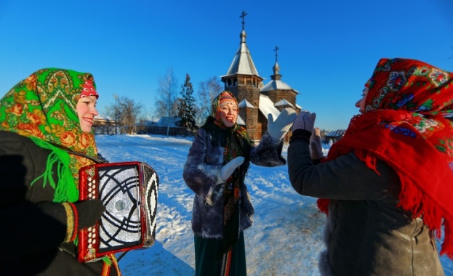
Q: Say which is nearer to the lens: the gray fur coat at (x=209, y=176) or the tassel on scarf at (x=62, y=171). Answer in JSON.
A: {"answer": "tassel on scarf"}
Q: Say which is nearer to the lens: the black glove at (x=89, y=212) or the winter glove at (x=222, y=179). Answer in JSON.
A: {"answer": "black glove"}
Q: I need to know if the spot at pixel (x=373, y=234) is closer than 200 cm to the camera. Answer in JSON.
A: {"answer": true}
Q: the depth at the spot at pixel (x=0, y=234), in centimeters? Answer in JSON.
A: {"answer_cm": 83.8}
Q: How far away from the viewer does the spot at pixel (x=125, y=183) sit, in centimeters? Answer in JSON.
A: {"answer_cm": 114.5}
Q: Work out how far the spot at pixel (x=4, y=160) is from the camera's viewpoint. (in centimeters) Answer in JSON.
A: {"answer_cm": 90.3}
